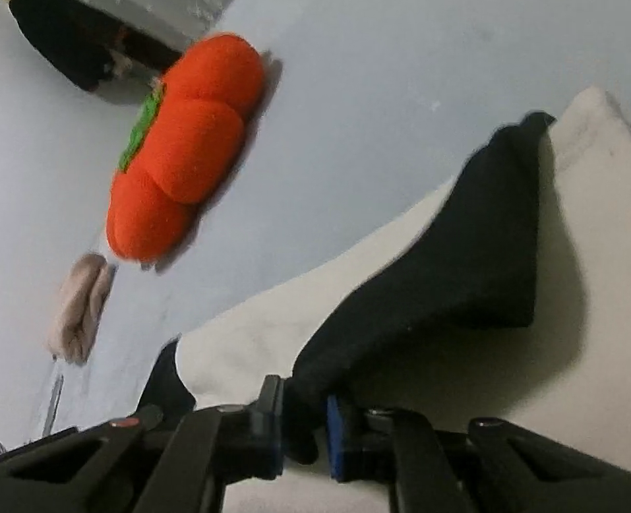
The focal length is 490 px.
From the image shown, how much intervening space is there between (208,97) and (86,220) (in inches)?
76.48

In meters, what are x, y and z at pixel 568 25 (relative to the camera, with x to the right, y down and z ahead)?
(0.140, -0.128, 0.224)

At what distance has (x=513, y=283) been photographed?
14.9 centimetres

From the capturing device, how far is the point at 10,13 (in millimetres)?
2291

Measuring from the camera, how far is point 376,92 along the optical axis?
37.1 centimetres

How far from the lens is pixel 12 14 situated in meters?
2.171

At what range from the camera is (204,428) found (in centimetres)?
8.6

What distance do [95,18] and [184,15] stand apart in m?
0.494

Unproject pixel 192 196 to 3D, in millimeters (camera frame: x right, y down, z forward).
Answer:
(-150, -73, 585)

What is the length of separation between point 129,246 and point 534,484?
632mm

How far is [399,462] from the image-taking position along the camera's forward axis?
7.5cm

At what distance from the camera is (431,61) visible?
32.3 centimetres

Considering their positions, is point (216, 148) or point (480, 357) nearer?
point (480, 357)

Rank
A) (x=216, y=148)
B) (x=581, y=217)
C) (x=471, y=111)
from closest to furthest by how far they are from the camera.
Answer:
(x=581, y=217) → (x=471, y=111) → (x=216, y=148)

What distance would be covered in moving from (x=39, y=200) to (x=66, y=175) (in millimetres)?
213

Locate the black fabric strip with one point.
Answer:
(444,260)

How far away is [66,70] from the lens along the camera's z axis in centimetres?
231.7

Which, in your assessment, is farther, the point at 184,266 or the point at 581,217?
the point at 184,266

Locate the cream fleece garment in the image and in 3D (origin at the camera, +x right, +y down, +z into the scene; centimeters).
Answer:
(615, 333), at (9.0, 2.2, 12.6)
